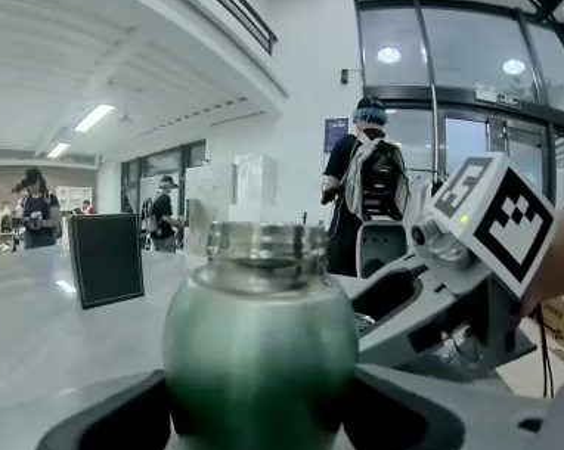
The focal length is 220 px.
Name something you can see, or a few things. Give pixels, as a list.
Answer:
- cup [262, 379]

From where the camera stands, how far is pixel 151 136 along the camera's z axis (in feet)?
14.01

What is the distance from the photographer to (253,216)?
2738mm

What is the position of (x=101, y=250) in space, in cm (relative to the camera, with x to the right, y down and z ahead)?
(-21.9, 2.3, 22.0)

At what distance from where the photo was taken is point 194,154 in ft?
13.67

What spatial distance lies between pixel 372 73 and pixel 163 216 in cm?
342.7

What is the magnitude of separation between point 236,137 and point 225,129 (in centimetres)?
30.9

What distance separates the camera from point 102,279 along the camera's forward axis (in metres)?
0.22

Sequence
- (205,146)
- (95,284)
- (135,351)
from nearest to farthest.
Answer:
(135,351) → (95,284) → (205,146)

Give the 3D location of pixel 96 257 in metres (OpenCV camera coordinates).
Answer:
(-0.222, 0.032, 0.214)

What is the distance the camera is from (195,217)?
318.2 centimetres

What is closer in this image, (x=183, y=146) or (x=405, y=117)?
(x=405, y=117)

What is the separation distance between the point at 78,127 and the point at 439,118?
198.85 inches

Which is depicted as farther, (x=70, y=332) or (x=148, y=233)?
(x=148, y=233)

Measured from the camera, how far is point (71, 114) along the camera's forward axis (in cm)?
255.0

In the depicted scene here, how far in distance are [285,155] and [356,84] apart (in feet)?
4.37

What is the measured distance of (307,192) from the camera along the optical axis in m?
2.98

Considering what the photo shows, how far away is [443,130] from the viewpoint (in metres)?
2.53
